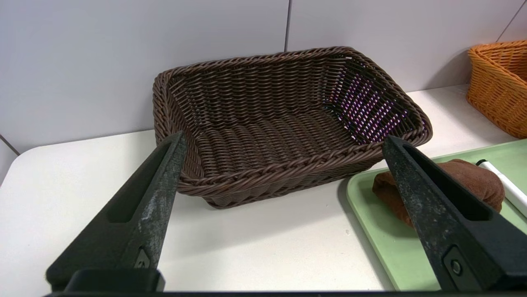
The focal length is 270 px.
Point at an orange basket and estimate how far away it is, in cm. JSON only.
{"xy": [500, 74], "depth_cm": 40.5}
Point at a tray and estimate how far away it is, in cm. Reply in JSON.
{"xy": [411, 247], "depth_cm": 30.0}
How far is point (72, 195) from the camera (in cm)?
33.4
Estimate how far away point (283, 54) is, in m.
0.376
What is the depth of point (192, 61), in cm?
35.3
